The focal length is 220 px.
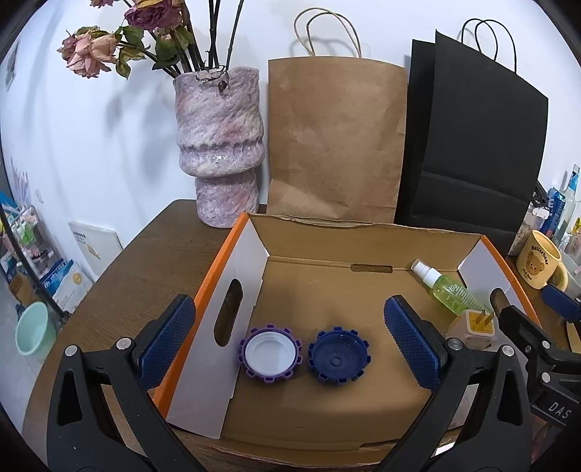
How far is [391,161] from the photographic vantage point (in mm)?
283

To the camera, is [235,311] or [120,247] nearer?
[235,311]

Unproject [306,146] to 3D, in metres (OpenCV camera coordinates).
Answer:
(0.025, -0.119, 0.305)

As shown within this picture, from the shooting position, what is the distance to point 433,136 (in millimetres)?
217

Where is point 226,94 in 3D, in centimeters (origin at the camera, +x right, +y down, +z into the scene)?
(-7.6, -16.4, 22.8)

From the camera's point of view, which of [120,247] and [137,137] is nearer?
[137,137]

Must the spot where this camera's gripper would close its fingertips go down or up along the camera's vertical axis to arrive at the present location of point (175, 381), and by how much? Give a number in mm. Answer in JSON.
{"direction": "down", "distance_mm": 56}

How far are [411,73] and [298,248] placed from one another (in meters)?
0.306

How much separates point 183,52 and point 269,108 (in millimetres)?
156

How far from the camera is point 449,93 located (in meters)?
0.183

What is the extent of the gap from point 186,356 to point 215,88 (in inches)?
10.68

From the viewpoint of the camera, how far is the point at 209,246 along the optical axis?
0.309 meters

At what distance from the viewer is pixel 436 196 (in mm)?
256

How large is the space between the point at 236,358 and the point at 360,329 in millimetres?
124

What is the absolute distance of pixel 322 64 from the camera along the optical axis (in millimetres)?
242

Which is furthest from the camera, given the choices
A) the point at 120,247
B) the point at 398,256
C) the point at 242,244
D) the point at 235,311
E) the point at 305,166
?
the point at 120,247

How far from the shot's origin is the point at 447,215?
0.870 ft

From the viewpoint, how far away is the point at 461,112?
0.622 feet

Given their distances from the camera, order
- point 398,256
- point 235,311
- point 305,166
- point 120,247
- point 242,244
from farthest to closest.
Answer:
point 120,247, point 305,166, point 398,256, point 242,244, point 235,311

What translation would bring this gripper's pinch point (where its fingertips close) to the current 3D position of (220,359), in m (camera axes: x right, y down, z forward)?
(-0.053, 0.065, 0.017)

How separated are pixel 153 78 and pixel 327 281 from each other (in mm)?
491

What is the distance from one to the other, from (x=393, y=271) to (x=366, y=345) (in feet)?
0.437

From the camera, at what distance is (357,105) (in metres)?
0.258

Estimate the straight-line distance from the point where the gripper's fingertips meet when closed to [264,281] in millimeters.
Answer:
131

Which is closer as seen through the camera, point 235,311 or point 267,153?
point 235,311

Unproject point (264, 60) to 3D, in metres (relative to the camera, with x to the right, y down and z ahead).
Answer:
(-0.039, -0.275, 0.284)

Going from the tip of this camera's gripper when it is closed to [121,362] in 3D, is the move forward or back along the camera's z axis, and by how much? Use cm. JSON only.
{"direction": "back", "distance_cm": 8.3}
